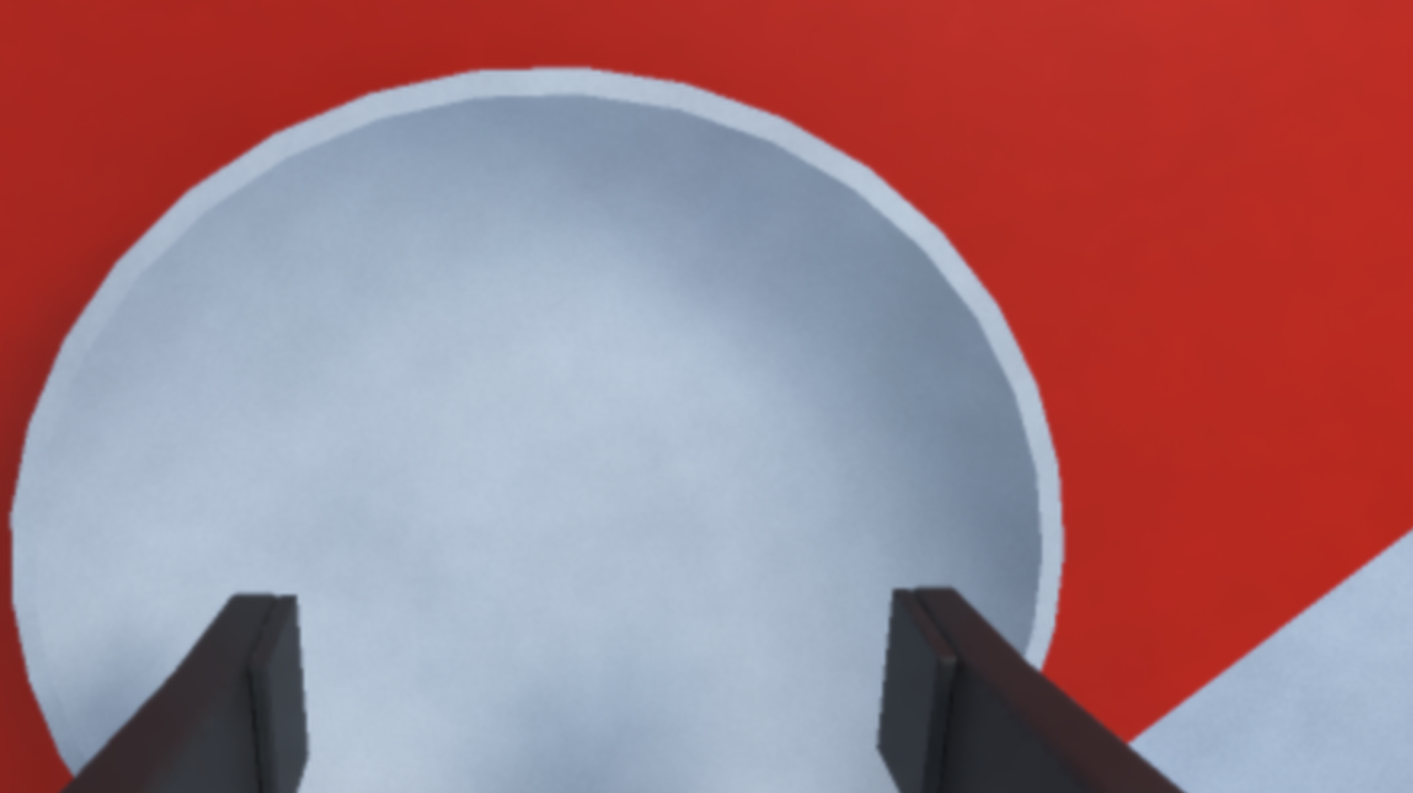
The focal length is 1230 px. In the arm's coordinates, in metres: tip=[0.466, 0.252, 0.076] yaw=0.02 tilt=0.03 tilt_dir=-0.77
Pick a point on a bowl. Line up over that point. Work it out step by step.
Bowl: pixel (541, 526)
Spot straight below the gripper: (574, 521)
Error right in the image ≈ -0.006 m
Error up in the image ≈ -0.001 m
Image right, in the arm's axes = (cos(yaw), sin(yaw)) = (cos(0.02), sin(0.02)) = (1.000, 0.020)
Image up, in the arm's axes = (-sin(yaw), cos(yaw)) = (-0.020, 1.000)
Move = error right * image right + error up * image up = -0.006 * (1.000, 0.020) + (-0.001) * (-0.020, 1.000) = (-0.006, -0.001) m
Goal = tip + move = (0.466, 0.252) + (-0.006, -0.001) = (0.460, 0.251) m
Length of the move = sqrt((-0.006)^2 + (-0.001)^2) = 0.006 m
Lined up to begin with (within 0.02 m)? 0.006 < 0.02, so yes
